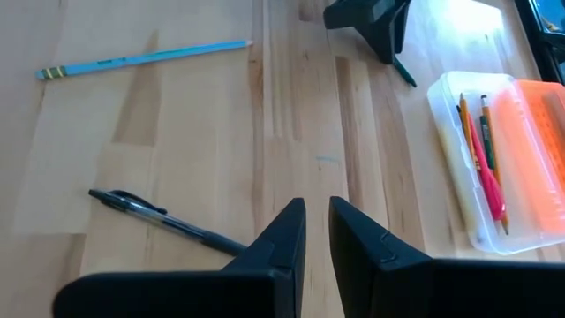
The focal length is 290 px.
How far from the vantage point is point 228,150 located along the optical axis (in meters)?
0.255

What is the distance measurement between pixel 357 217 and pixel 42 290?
21.5 cm

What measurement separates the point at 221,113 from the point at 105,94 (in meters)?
0.094

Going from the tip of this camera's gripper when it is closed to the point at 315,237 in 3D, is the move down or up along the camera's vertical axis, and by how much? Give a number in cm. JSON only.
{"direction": "down", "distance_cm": 5.1}

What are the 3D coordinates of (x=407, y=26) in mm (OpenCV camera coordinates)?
(170, -187, 399)

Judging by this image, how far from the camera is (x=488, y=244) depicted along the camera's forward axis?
0.289 m

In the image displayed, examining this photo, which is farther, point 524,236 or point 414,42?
point 414,42

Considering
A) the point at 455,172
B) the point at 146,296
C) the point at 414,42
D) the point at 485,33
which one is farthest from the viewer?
the point at 485,33

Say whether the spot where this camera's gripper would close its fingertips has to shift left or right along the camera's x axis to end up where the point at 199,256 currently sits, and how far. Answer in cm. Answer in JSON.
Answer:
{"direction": "left", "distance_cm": 7.7}

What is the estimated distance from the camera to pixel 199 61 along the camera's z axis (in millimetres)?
272

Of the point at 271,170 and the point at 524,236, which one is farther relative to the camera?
the point at 524,236

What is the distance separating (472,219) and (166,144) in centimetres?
31.7

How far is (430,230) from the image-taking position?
0.304 metres

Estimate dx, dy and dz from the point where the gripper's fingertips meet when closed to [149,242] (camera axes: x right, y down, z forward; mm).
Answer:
(-112, 43, 103)

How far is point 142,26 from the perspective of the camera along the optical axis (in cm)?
26.2

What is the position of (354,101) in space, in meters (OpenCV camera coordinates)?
(0.077, -0.066, 0.323)

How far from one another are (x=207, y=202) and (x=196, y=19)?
18.3 centimetres

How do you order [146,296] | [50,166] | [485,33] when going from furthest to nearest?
[485,33]
[50,166]
[146,296]

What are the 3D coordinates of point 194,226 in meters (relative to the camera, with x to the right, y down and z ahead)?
(-0.071, 0.052, 0.224)

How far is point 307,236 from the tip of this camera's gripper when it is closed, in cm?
15.5

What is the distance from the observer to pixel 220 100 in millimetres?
267

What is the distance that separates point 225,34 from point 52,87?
0.156 metres

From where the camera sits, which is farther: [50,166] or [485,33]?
[485,33]

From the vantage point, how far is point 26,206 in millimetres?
194

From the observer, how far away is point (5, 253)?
0.183m

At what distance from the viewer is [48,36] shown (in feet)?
0.757

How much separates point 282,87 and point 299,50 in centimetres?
5.4
